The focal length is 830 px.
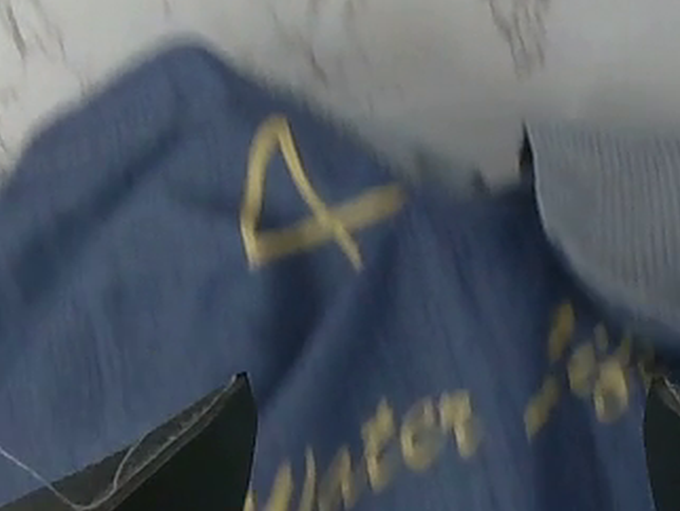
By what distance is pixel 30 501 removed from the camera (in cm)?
9.8

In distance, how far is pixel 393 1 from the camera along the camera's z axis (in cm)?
32.2

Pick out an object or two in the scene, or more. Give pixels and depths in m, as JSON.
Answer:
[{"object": "lettering", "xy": [421, 438], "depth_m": 0.216}]

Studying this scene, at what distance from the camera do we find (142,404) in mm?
247

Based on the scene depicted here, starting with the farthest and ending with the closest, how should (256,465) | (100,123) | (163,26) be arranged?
1. (163,26)
2. (100,123)
3. (256,465)

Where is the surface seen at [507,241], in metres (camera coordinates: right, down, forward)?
(0.046, -0.004, 0.222)

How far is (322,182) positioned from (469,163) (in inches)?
3.90

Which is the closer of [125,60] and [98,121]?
[98,121]

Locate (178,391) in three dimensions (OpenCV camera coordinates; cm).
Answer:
(-4.5, 3.9, 24.2)

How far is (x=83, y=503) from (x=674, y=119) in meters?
0.247

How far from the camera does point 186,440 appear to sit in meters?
0.118

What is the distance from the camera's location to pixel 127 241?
9.89 inches

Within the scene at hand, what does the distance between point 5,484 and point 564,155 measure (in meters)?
0.194

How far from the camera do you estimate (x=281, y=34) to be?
34.2cm

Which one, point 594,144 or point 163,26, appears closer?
point 594,144

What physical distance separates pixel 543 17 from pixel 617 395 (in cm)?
14.9

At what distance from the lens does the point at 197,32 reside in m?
0.358

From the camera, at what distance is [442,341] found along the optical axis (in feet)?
0.718
